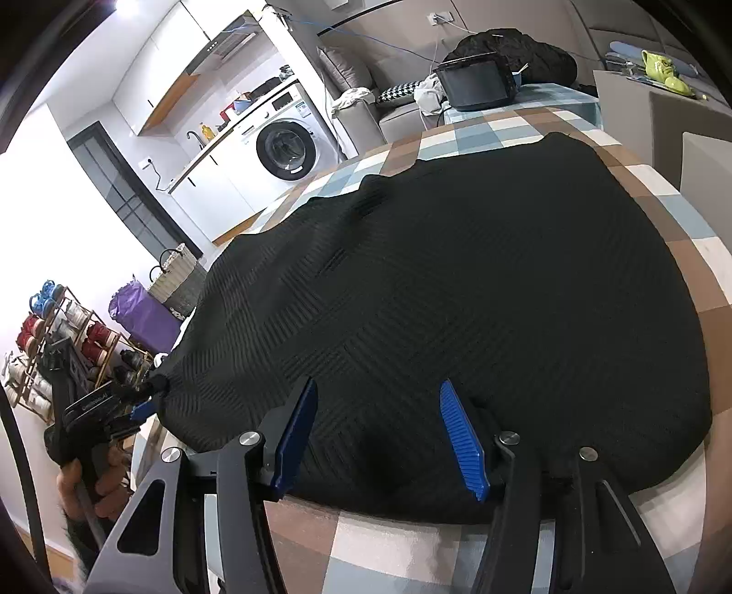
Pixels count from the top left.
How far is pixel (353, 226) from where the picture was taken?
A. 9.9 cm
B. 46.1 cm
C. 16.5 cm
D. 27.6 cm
D
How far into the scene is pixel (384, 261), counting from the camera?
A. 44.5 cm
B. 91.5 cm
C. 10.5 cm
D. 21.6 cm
D
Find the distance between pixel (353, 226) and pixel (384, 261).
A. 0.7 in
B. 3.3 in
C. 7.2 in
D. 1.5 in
B
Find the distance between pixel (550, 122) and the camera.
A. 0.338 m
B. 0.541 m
A
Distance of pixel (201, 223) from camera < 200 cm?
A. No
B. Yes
A
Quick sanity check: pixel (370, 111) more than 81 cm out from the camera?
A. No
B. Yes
B
